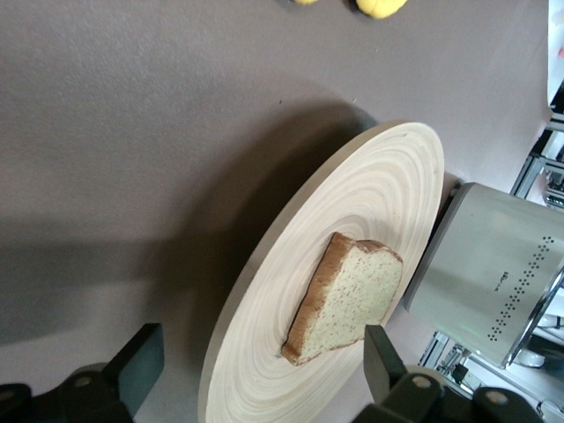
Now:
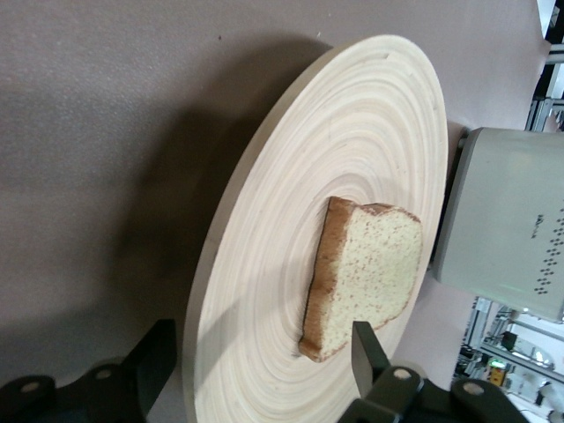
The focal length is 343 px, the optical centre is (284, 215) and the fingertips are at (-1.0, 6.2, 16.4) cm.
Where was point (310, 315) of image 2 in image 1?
[296, 326]
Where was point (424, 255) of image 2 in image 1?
[400, 289]
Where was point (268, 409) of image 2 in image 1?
[249, 397]
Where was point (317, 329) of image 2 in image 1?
[300, 338]
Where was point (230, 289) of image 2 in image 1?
[249, 301]
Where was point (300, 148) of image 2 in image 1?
[323, 197]
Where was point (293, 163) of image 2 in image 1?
[314, 208]
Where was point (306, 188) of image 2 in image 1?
[318, 225]
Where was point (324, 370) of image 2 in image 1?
[297, 372]
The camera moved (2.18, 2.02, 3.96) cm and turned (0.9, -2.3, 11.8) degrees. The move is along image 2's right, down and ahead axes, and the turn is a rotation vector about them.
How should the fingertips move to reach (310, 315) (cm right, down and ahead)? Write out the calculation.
Match in image 1: (296, 326)
Lens distortion: small
Corrected for the turn = (296, 326) rotated by (-0.9, 2.3, -11.8) degrees = (333, 326)
Disparity in x = 333 - 310 = 23 px
Pixels from centre = 333 - 284 = 49 px
Depth = (focal length · move right - pixels from centre · move ahead) / disparity = (343 · 2.18 - 49 · 3.96) / 23 = (747.74 - 194.04) / 23 = 553.7 / 23 = 24.1 cm
Right of the camera = (x - centre x) · depth / focal length = (310 - 284) · 24.1 / 343 = 1.8 cm
Down from the camera = (y - centre y) · depth / focal length = (315 - 215) · 24.1 / 343 = 7.0 cm
From the fingertips = (right, down, depth) - fingertips = (1.8, 7.0, 24.1) - (-1.0, 6.2, 16.4) = (2.8, 0.8, 7.7) cm
Between the fingers? no
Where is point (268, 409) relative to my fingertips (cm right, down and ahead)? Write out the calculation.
Match in image 1: (249, 397)
Lens distortion: small
Corrected for the turn = (249, 397) rotated by (-0.9, 2.3, -11.8) degrees = (301, 406)
Disparity in x = 301 - 268 = 33 px
Pixels from centre = 301 - 284 = 17 px
Depth = (focal length · move right - pixels from centre · move ahead) / disparity = (343 · 2.18 - 17 · 3.96) / 33 = (747.74 - 67.32) / 33 = 680.42 / 33 = 20.6 cm
Right of the camera ≈ -1.0 cm
Down from the camera ≈ 11.8 cm
From the fingertips = (right, down, depth) - fingertips = (-1.0, 11.8, 20.6) - (-1.0, 6.2, 16.4) = (0.0, 5.6, 4.2) cm
Between the fingers? no
